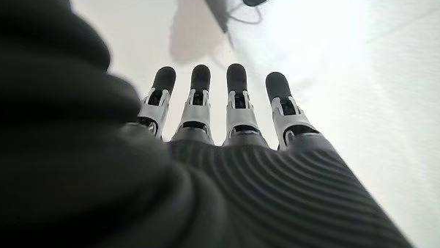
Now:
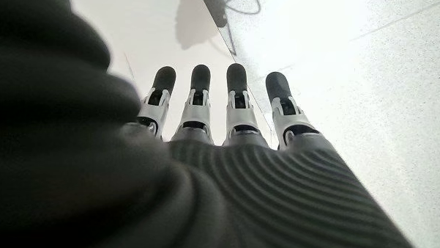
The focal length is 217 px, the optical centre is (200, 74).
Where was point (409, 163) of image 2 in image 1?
[431, 170]
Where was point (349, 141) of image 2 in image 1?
[367, 150]
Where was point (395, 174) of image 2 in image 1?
[417, 182]
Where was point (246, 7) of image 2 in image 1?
[248, 17]
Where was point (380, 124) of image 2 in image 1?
[398, 130]
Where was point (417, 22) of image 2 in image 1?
[429, 23]
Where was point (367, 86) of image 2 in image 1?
[382, 90]
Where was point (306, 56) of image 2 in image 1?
[316, 62]
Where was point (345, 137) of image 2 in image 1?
[362, 145]
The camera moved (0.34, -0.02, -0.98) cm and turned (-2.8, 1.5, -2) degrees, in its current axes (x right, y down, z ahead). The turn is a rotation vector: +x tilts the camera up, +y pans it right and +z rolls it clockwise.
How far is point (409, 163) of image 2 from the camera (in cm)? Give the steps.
Match in image 1: (431, 170)
Lens distortion: too large to triangulate
Estimated depth: about 54.0 cm
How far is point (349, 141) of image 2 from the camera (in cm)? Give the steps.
Match in image 1: (367, 150)
Lens distortion: small
Corrected for the turn = (367, 150) rotated by (2.8, -1.5, 2) degrees = (353, 142)
Parallax in x = 353 - 349 = 4 px, too small to triangulate
Estimated depth: about 56.6 cm
